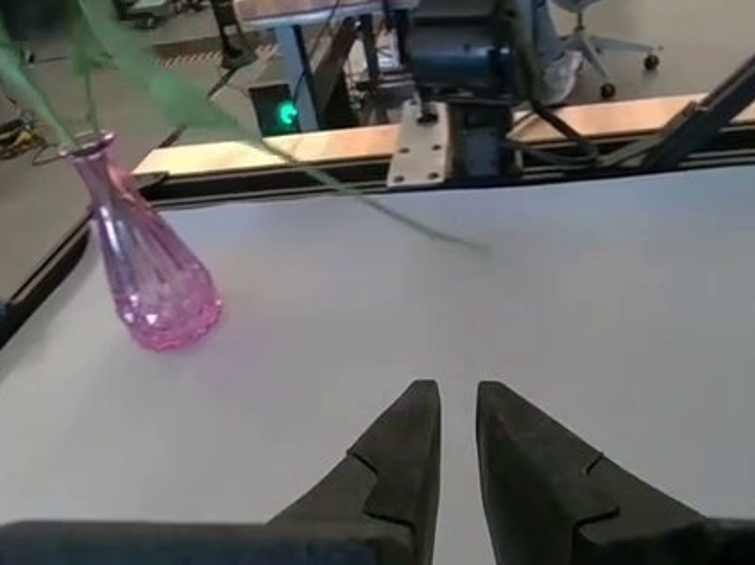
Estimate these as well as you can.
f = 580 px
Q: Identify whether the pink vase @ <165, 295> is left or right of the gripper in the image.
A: left
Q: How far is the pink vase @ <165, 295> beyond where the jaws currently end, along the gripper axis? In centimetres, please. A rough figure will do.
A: approximately 27 centimetres
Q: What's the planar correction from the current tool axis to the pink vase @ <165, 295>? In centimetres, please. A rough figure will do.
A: left: 18 centimetres, down: 7 centimetres
